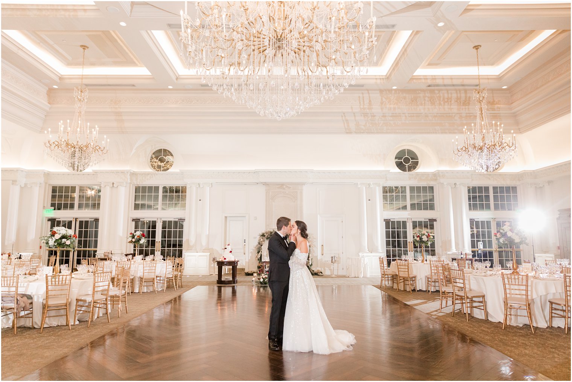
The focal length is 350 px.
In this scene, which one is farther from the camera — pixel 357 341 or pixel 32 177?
pixel 32 177

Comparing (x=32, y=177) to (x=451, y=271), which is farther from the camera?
(x=32, y=177)

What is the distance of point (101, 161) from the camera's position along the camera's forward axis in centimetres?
1345

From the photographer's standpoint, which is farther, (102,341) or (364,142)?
(364,142)

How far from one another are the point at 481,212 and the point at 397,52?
7436mm

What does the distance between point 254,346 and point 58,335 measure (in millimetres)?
2932

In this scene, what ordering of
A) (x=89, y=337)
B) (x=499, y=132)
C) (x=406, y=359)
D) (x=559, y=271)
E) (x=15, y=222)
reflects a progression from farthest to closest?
(x=15, y=222) > (x=499, y=132) > (x=559, y=271) > (x=89, y=337) > (x=406, y=359)

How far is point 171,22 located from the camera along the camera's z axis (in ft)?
25.7

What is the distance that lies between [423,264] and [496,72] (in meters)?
6.59

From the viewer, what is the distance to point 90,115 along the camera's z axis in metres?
12.6

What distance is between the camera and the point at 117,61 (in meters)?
10.6

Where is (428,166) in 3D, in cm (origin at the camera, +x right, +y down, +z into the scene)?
(568, -97, 1409)

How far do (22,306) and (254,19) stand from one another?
18.3 feet

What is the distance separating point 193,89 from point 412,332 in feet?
33.1

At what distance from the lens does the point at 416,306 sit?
7242 mm

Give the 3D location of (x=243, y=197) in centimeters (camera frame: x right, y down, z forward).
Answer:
(-165, 23, 1363)

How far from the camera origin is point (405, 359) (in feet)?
13.1

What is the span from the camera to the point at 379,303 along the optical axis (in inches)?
298

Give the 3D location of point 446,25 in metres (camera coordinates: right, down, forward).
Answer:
(3.62, -3.73, 7.99)

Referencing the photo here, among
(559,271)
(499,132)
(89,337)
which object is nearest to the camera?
(89,337)

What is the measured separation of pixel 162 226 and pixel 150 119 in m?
4.12

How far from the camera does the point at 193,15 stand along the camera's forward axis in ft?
25.0

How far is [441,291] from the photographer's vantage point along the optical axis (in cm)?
684
